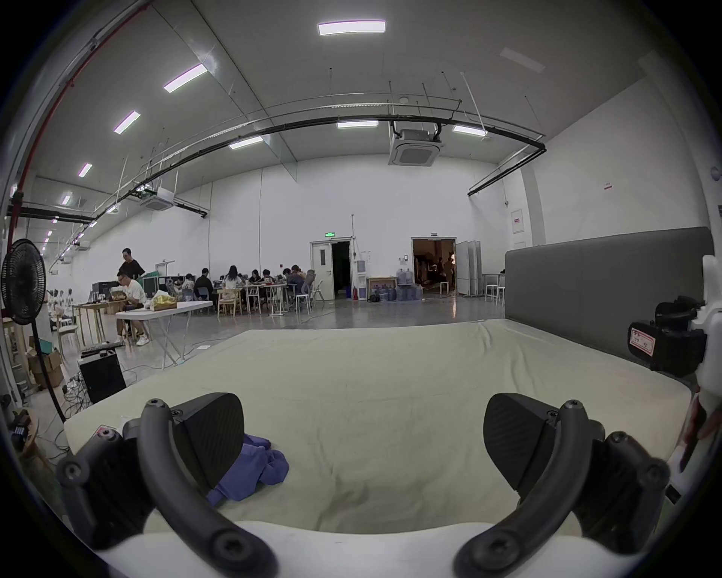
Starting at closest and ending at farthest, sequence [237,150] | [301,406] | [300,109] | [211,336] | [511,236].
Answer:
1. [301,406]
2. [211,336]
3. [300,109]
4. [237,150]
5. [511,236]

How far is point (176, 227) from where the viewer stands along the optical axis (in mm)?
7035

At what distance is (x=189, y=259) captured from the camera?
280.72 inches

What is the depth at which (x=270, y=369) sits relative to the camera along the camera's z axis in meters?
0.803

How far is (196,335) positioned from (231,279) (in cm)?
217.1

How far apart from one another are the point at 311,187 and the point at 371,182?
2.173 metres

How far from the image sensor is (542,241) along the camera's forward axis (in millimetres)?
5747

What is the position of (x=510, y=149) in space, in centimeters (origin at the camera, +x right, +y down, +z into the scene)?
(550.2, -514.7, 550.5)

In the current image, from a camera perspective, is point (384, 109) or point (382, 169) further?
point (382, 169)

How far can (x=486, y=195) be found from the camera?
6.947 meters

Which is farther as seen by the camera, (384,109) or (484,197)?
(484,197)

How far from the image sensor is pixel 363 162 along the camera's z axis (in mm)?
6930

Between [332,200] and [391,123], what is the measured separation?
4062 millimetres

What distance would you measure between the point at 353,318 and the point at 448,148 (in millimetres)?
6843

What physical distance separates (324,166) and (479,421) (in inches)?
326.22

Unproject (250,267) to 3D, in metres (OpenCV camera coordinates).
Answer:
(-4.079, -0.819, 7.171)

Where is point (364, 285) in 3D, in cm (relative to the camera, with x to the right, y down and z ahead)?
(9.2, -14.0, 707.5)

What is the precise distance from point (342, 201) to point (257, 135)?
4145 mm

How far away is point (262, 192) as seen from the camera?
7001 millimetres

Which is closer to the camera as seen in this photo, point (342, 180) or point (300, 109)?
point (300, 109)

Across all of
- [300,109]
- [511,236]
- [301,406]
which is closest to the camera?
[301,406]

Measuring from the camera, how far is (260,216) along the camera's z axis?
7061mm

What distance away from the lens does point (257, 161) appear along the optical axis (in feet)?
20.859
